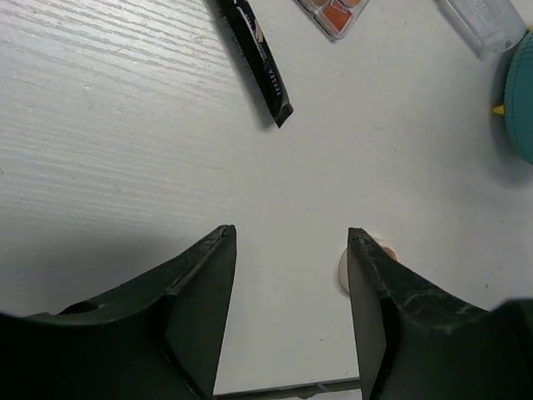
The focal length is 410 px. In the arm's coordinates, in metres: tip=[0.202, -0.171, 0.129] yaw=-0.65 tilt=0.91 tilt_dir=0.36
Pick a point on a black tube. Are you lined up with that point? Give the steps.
Black tube: at (231, 5)
Going straight down, the gripper lands at: (188, 192)
Error right in the image: about 0.022 m
Error up in the image: about 0.106 m
Image right, in the arm's axes = (cos(yaw), sin(yaw)) = (cos(-0.65), sin(-0.65)) = (0.796, -0.605)
Image up, in the arm's axes = (-sin(yaw), cos(yaw)) = (0.605, 0.796)
Move = error right * image right + error up * image up = 0.022 * (0.796, -0.605) + 0.106 * (0.605, 0.796) = (0.082, 0.071) m
Target = tip + move = (0.202, -0.171) + (0.082, 0.071) = (0.284, -0.100) m
Length of the move = sqrt(0.082^2 + 0.071^2) = 0.108 m
Lined up (within 0.02 m)? 0.108 >= 0.02, so no
